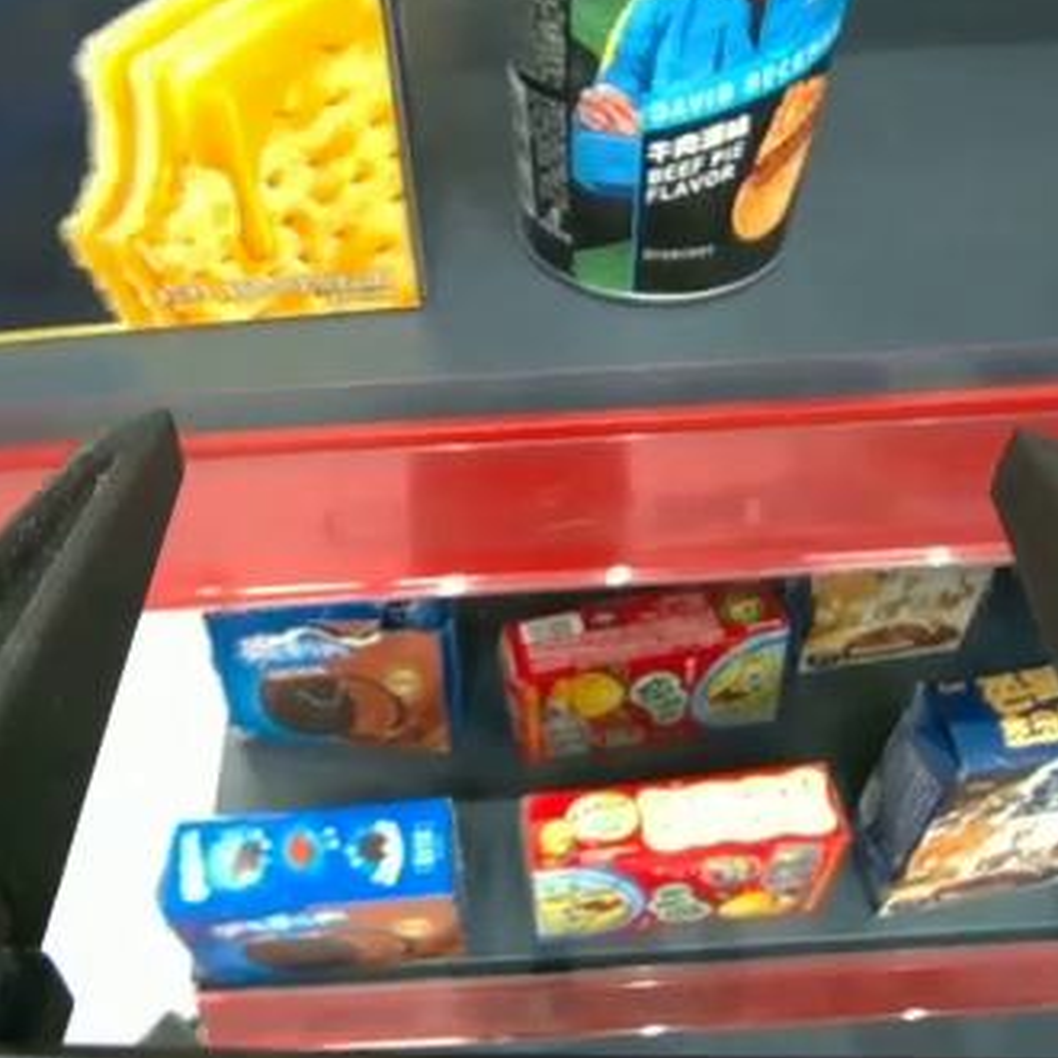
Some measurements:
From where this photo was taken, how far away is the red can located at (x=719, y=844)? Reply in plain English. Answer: The camera sees the red can located at (x=719, y=844) at a depth of 524 mm.
